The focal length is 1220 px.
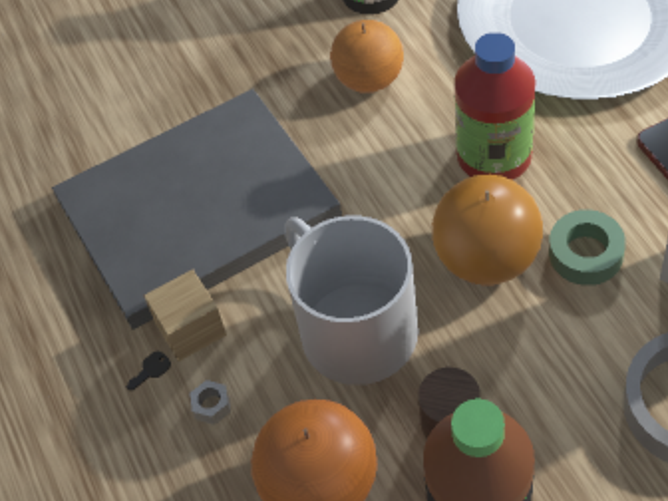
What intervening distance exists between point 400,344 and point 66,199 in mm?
306

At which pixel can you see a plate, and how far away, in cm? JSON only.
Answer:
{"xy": [587, 6], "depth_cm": 107.0}

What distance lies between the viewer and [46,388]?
2.999 ft

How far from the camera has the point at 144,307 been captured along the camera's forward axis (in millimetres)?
921

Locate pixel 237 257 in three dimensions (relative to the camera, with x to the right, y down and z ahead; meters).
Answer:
(-0.073, 0.005, 0.938)

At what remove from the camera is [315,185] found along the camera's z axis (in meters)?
0.968

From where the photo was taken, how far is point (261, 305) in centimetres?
93.5

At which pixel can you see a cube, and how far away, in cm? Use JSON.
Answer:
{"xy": [185, 315], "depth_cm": 88.9}

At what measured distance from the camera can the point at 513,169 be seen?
0.966m

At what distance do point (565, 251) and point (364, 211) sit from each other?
0.544 feet

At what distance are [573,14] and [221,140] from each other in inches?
13.12

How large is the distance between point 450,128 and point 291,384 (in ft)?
0.870

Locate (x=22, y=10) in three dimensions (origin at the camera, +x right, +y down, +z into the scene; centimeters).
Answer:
(-28.8, -22.3, 114.3)

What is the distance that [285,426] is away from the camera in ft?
2.604

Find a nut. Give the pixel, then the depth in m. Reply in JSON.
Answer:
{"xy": [209, 392], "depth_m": 0.890}

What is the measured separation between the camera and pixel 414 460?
2.791 ft

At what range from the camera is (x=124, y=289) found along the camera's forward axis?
93.2cm
